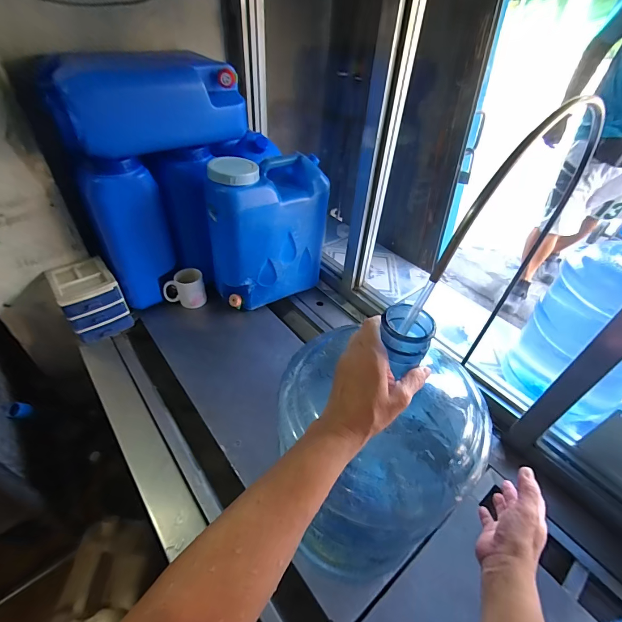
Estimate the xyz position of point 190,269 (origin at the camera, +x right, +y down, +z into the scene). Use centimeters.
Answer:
(-36.6, -12.7, 103.2)

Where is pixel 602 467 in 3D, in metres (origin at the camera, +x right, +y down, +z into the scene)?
(0.602, 0.323, 0.700)

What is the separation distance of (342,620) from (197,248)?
3.111 ft

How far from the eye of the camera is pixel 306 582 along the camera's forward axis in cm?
55.4

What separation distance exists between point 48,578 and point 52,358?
2.013 ft

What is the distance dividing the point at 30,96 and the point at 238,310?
687 millimetres

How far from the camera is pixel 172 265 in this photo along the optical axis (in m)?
1.025

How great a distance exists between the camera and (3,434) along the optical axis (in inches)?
30.81

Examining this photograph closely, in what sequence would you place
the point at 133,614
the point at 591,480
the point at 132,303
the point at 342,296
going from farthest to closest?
the point at 342,296, the point at 132,303, the point at 591,480, the point at 133,614

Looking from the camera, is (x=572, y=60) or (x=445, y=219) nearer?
(x=445, y=219)

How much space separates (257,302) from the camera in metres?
1.050

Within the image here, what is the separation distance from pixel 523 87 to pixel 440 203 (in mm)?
979

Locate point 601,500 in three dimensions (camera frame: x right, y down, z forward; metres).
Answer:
(0.589, 0.384, 0.687)

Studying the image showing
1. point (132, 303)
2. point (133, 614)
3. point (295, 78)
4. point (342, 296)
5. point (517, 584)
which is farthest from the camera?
point (295, 78)

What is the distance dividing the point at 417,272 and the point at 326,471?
110.9cm

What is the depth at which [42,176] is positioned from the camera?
0.807 metres

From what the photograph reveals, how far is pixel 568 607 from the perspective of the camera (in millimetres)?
568

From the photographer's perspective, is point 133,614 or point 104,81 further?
point 104,81

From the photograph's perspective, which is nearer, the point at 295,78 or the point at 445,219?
the point at 445,219

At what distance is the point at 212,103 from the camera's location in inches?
32.81

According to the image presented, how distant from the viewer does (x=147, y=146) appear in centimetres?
88.5

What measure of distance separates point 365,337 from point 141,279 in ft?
2.804

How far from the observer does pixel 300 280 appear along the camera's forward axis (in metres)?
1.081
